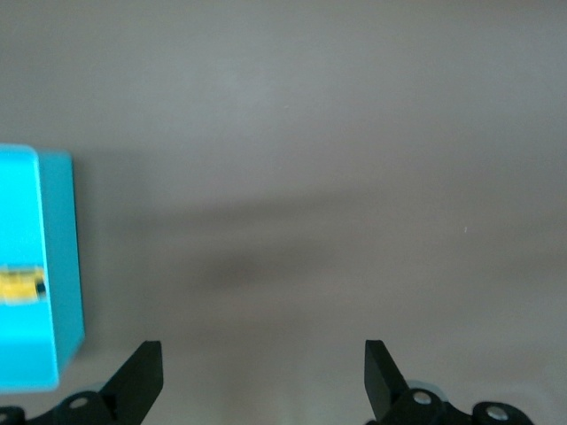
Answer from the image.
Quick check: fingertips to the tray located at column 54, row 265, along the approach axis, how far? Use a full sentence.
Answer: The along-axis distance from the fingertips to the tray located at column 54, row 265 works out to 28.0cm.
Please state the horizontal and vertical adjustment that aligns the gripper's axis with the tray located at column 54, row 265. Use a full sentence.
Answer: To center the tray located at column 54, row 265 on the tool axis, the gripper moves 29.4cm left and 2.6cm down.
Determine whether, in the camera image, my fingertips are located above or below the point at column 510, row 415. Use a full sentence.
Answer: The fingertips appear above the point at column 510, row 415 in the camera image.
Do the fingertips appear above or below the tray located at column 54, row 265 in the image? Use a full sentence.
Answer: The fingertips appear below the tray located at column 54, row 265 in the image.
